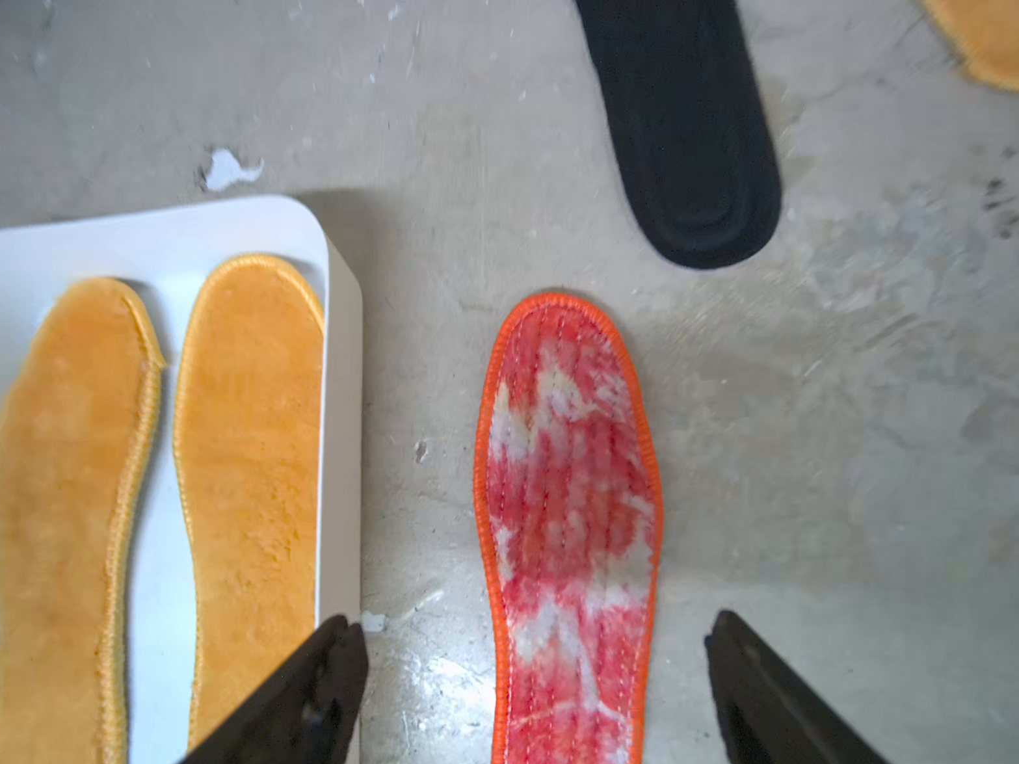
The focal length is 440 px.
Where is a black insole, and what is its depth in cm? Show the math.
Pixel: (697, 160)
Edge pixels: (613, 142), (761, 104)
Size in the image = √((761 - 613)² + (142 - 104)²) = 153 px
Actual size ≈ 6.4 cm
Distance from the camera = focal length · actual size / size in the image = 440 · 6.4 / 153 = 18.4 cm
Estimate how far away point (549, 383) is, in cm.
18.0
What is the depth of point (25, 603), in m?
0.18
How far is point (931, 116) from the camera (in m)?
0.19
